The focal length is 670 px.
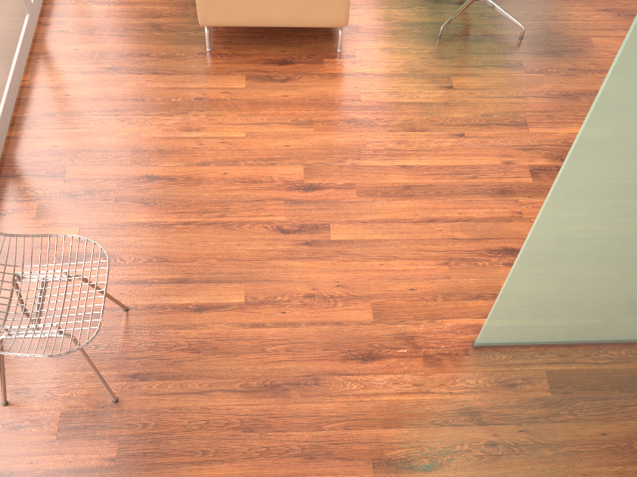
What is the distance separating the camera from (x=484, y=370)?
9.41 feet

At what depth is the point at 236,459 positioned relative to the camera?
8.41 ft

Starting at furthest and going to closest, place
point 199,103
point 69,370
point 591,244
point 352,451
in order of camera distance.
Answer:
point 199,103 > point 69,370 > point 352,451 > point 591,244

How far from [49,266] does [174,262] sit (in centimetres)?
57

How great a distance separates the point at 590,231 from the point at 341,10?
223 cm

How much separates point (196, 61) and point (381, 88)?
3.61 ft

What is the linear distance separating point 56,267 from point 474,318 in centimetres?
195

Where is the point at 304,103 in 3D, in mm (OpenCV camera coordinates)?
(-76, -754, 3894)

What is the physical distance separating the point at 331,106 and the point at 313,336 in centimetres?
152

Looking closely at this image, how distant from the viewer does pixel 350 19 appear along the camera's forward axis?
4409 millimetres

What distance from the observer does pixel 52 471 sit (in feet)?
8.20

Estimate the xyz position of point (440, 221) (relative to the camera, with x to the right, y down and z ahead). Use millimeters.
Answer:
(613, -83, 3393)

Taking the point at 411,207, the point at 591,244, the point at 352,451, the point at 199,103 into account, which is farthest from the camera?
the point at 199,103

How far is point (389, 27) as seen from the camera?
14.4 ft

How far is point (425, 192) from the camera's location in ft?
11.5

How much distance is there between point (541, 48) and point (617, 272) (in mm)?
2217

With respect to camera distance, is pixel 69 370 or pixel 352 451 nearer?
pixel 352 451

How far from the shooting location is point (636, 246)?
7.92 feet

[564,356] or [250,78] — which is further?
[250,78]

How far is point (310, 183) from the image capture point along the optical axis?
352 cm

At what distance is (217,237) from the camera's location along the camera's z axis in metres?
3.26

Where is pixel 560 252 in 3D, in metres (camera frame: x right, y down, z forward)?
(0.87, 0.05, 2.42)

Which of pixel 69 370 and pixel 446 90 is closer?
pixel 69 370
